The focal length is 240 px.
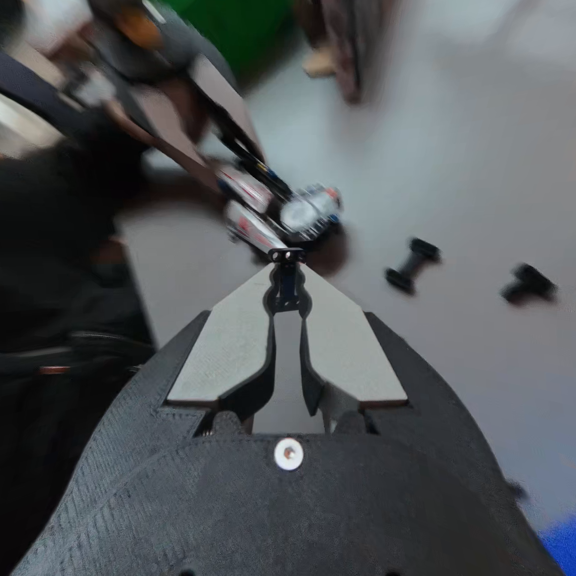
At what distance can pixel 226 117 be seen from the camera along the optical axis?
0.221m

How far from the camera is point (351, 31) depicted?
0.753 feet

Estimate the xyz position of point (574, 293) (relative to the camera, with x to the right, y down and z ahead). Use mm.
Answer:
(183, 4, 154)

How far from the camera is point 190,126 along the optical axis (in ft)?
0.823

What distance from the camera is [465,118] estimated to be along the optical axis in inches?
8.61

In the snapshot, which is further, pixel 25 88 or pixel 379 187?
pixel 25 88

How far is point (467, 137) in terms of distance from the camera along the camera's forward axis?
212 mm

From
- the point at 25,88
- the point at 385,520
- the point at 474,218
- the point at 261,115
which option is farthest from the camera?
the point at 25,88

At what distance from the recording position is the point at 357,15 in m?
0.224

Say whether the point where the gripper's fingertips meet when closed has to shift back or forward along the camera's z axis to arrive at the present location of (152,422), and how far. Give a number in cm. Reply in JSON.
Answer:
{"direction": "back", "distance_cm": 9.4}

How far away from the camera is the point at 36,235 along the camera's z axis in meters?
0.322

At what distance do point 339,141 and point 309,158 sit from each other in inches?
1.41

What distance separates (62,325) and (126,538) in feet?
1.120

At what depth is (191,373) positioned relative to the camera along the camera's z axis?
0.232 ft

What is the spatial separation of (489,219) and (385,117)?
150 mm

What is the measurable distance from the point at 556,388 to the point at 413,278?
0.332 feet

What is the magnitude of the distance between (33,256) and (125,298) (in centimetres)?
13.3

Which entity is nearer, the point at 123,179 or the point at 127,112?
the point at 127,112

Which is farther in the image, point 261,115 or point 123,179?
point 123,179

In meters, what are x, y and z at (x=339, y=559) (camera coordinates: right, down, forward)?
(0.008, 0.042, 0.038)

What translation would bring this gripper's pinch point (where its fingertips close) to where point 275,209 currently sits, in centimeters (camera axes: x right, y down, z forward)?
(-1.0, -5.4, 5.6)

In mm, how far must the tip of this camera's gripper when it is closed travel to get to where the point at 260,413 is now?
125

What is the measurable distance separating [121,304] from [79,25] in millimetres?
680

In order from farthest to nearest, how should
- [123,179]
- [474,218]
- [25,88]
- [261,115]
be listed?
[25,88] → [123,179] → [261,115] → [474,218]

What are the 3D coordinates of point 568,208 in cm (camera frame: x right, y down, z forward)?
(19.6, -5.6, 16.9)

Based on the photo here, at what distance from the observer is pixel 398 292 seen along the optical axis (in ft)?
0.624

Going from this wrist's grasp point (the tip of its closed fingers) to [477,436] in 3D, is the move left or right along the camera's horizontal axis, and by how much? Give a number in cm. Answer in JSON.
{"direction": "right", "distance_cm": 4.5}
